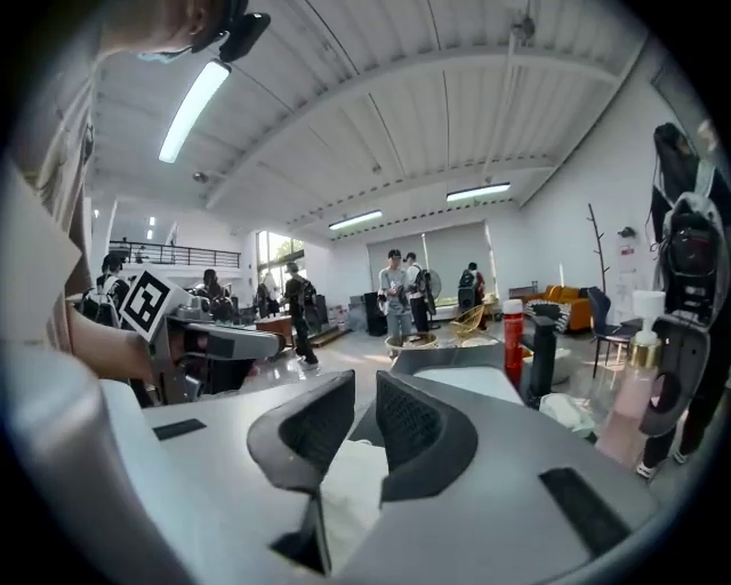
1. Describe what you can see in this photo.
A gripper with two dark jaws is in the foreground, holding something white, and some bottles stand to its right. Behind it is a large white room where several people are standing, some of them wearing backpacks. There is also some furniture towards the back, including an orange seat.
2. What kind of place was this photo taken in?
It was taken indoors, in a large, open room with white walls and a high white ceiling.
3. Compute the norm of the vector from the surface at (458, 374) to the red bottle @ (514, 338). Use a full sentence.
The distance from the surface at (458, 374) to the red bottle @ (514, 338) is 22 centimeters.
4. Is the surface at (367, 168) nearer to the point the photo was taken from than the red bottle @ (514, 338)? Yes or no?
No
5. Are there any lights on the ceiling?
Yes, there are long, bright lights on the ceiling.
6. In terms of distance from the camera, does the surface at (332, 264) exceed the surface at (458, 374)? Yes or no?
Yes
